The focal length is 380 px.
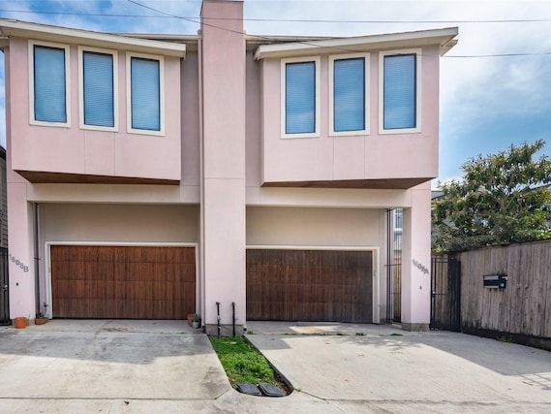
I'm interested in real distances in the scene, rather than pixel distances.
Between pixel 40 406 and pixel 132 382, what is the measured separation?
110 cm

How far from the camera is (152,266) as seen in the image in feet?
32.7

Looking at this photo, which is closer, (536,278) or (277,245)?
(536,278)

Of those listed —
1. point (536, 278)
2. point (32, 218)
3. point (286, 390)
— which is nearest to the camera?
point (286, 390)

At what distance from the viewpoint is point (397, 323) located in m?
10.3

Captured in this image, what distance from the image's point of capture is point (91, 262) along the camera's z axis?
9.84 m

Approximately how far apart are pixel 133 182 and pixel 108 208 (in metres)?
1.68

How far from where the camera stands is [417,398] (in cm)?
484

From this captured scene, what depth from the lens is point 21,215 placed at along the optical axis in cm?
854

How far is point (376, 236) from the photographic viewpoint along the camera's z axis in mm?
10404

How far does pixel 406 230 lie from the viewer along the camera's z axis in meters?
9.45

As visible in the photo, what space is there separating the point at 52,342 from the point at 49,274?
311cm

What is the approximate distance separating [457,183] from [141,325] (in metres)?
9.26

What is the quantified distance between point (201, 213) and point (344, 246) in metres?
4.09

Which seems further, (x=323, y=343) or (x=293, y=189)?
(x=293, y=189)

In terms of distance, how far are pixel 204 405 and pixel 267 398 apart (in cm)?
79

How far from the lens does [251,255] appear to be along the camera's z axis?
10333 millimetres

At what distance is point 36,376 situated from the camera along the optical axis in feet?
17.1

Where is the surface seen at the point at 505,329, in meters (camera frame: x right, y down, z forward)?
(4.91, 2.60, 8.03)

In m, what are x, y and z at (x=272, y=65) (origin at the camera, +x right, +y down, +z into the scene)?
(-0.07, -3.23, 8.66)

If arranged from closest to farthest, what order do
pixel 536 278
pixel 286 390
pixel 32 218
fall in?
pixel 286 390, pixel 536 278, pixel 32 218

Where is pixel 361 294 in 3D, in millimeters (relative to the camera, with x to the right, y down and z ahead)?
(2385, 2410, 10461)

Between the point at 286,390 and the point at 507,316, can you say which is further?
the point at 507,316
